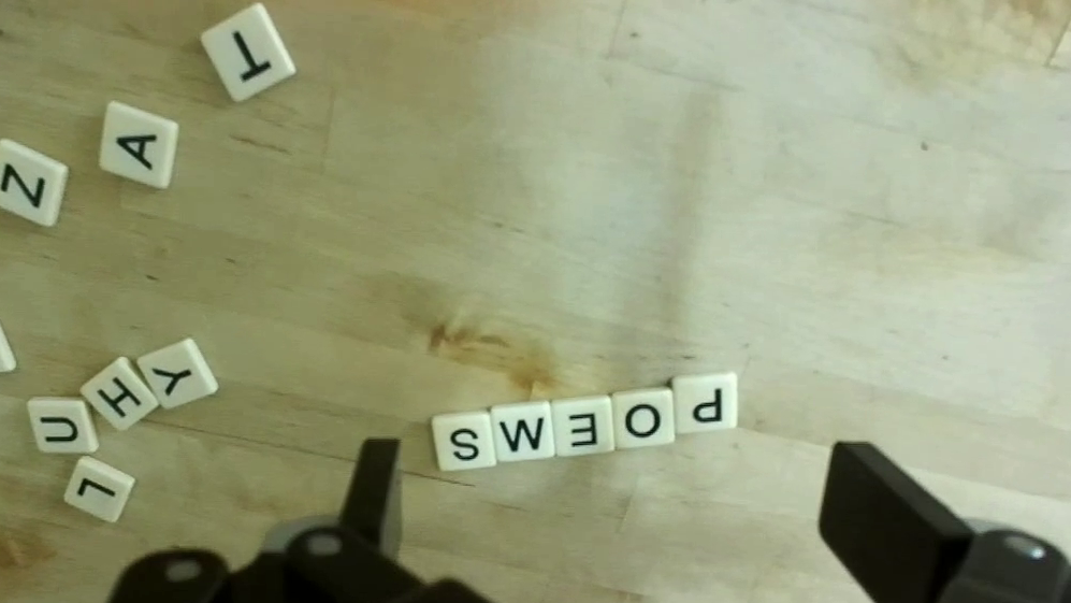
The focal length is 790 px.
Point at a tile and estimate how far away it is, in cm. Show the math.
Position in the image: (27, 182)
Edges: (13, 213), (39, 153)
Size in the image = √((39 − 13)² + (213 − 153)²) = 65 px
Real size ≈ 1.9 cm
Distance from the camera = focal length × real size ÷ size in the image = 790 × 1.9 ÷ 65 = 23.1 cm
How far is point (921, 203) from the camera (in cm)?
21.6
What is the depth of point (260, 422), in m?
0.255
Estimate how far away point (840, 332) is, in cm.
23.2
